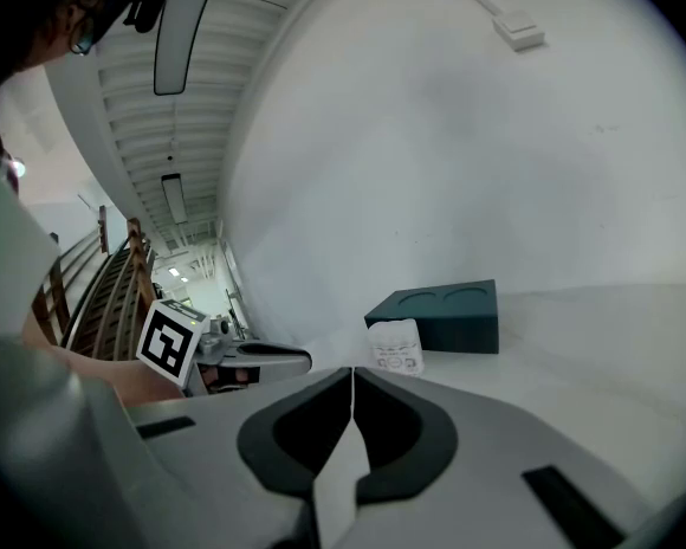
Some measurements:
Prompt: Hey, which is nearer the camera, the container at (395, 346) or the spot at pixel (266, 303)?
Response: The container at (395, 346)

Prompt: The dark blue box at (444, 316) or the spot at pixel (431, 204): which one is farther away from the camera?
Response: The spot at pixel (431, 204)

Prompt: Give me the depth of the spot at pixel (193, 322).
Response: 14.8cm

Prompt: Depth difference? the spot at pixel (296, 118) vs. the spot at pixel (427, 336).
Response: 37.2cm

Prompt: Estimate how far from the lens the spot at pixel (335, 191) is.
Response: 62.5cm

